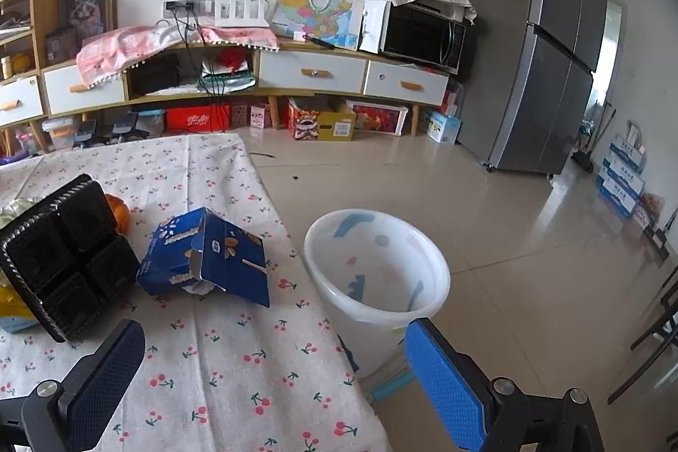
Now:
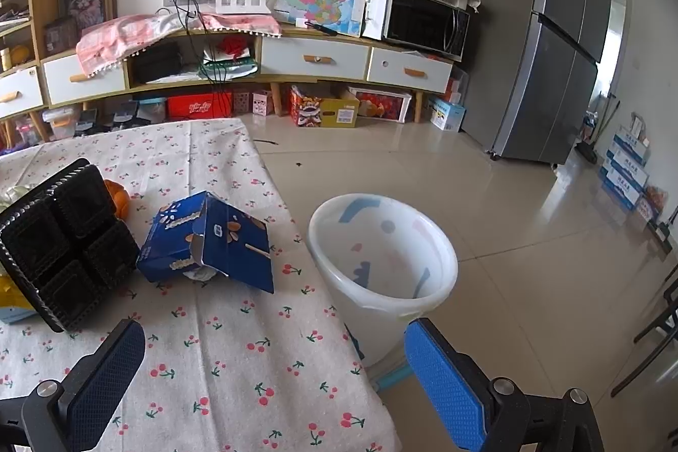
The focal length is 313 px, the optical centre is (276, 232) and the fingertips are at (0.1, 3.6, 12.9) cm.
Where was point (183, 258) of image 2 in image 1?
[182, 273]
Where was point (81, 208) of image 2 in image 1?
[84, 223]
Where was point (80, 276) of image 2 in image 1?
[82, 289]
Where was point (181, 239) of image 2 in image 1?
[180, 254]
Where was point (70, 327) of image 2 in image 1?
[72, 337]
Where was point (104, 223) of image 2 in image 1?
[106, 238]
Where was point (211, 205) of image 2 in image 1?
[209, 222]
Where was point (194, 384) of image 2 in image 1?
[193, 394]
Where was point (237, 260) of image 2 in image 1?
[234, 275]
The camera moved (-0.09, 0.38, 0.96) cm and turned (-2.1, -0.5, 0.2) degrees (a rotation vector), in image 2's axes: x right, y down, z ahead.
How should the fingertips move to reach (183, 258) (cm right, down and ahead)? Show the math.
In image 1: (182, 273)
Lens distortion: small
Corrected for the turn = (182, 273) rotated by (2.1, 0.5, -0.2) degrees = (185, 262)
Shift in y = 262 - 258 = 4 px, too small to triangulate
Depth by eye ≈ 24.3 cm
Right of the camera ≈ -7.5 cm
Down from the camera ≈ 2.1 cm
Offset = (right, down, depth) - fingertips = (-7.5, 2.1, 24.3) - (0.1, 3.6, 12.9) = (-7.6, -1.5, 11.4) cm
Between the fingers? no
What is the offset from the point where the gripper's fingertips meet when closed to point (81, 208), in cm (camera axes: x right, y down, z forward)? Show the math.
In image 1: (84, 223)
Lens distortion: too large to triangulate
Depth by eye ≈ 21.4 cm
Right of the camera ≈ -15.5 cm
Down from the camera ≈ -1.9 cm
Offset = (right, down, depth) - fingertips = (-15.5, -1.9, 21.4) - (0.1, 3.6, 12.9) = (-15.6, -5.5, 8.5) cm
Between the fingers? no
